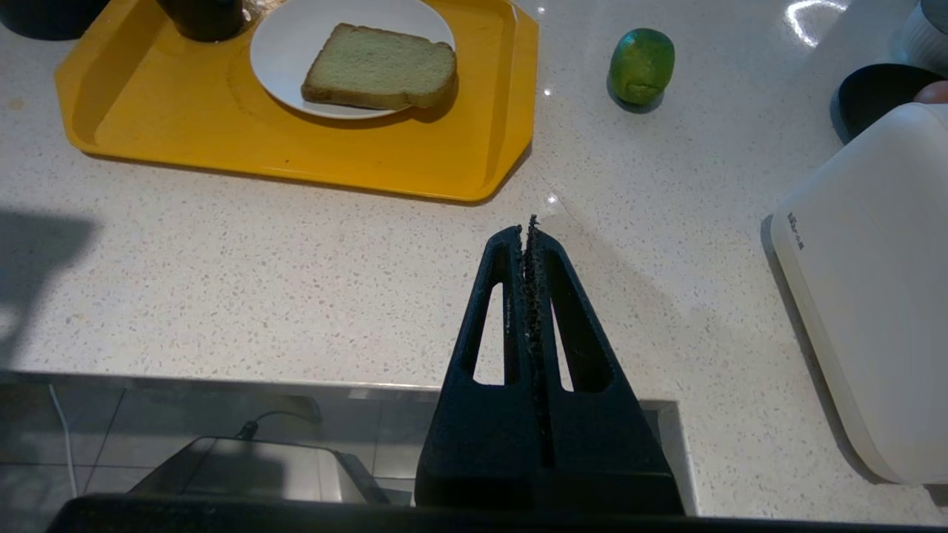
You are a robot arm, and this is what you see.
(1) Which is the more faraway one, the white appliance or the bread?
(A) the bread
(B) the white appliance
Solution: A
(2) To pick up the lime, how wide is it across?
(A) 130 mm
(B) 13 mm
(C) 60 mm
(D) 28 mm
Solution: C
